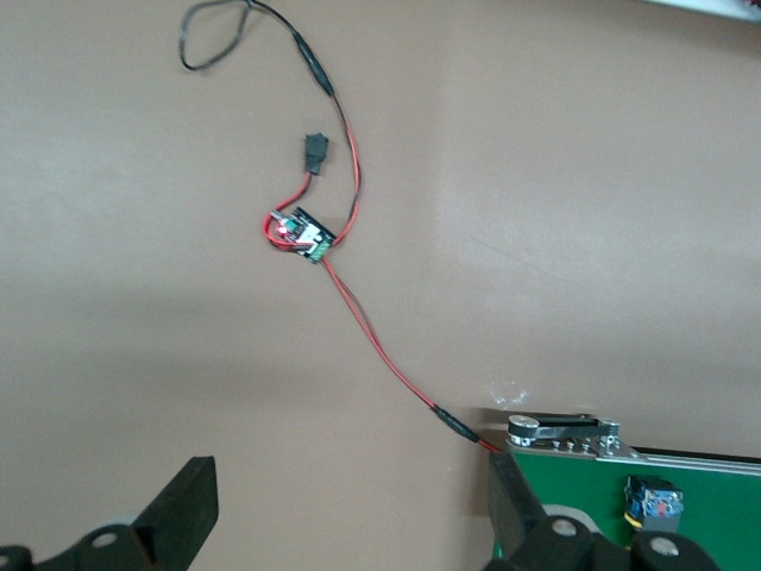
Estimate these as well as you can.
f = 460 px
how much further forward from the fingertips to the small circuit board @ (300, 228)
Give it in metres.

Still 0.29 m.

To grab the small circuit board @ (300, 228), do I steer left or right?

Left, that's it.

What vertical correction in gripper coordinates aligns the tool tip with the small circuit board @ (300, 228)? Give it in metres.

You'd move 0.10 m up.

